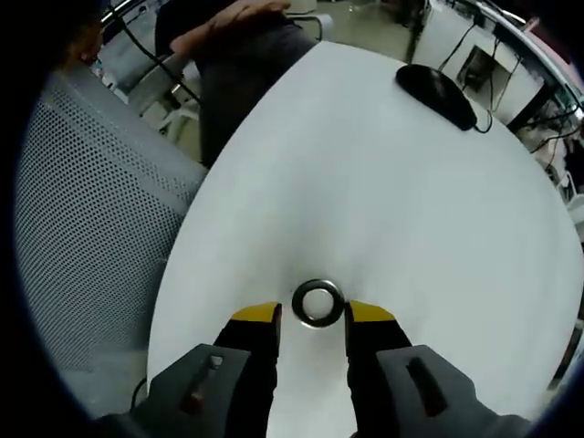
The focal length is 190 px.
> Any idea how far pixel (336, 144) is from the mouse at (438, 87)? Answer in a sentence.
My estimate is 15.0 cm.
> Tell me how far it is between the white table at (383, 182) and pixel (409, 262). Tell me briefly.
Roughly 6.6 cm in a straight line.
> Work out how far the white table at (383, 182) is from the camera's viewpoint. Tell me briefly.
About 14.5 cm.
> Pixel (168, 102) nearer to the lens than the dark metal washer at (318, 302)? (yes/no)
No
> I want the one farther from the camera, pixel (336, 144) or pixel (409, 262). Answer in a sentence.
The farther one is pixel (336, 144).
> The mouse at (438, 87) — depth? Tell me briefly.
Close to 13.8 cm.
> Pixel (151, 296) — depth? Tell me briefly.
14.7 cm.
